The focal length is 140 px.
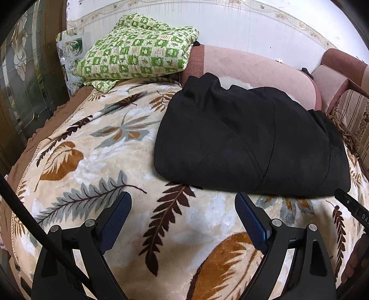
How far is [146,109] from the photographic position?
38.8cm

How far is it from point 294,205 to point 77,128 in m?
0.56

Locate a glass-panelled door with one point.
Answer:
(21,76)

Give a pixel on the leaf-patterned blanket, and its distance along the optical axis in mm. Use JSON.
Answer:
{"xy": [97, 161], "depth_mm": 230}

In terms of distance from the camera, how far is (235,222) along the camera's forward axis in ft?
0.58

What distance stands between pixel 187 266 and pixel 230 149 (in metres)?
0.16

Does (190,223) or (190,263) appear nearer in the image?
(190,263)

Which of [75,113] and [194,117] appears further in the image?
[75,113]

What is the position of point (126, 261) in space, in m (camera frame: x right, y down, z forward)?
(-0.069, 0.129, 0.124)

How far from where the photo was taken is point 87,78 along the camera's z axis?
470mm

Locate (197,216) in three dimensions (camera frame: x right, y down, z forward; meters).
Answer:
(0.018, 0.087, 0.183)

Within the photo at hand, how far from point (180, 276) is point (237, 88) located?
1.059 ft

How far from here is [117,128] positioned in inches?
12.64

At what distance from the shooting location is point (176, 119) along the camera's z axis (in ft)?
0.77

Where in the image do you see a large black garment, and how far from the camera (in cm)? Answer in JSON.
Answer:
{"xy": [249, 143], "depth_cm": 18.2}

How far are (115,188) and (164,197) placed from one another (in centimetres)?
7.6

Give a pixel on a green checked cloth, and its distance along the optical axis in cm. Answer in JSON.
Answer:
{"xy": [138, 50], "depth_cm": 39.1}

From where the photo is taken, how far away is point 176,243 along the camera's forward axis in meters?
0.15

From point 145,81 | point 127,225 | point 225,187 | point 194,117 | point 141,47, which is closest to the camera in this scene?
point 127,225

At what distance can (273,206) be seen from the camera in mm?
191

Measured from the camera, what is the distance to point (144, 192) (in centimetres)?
20.1
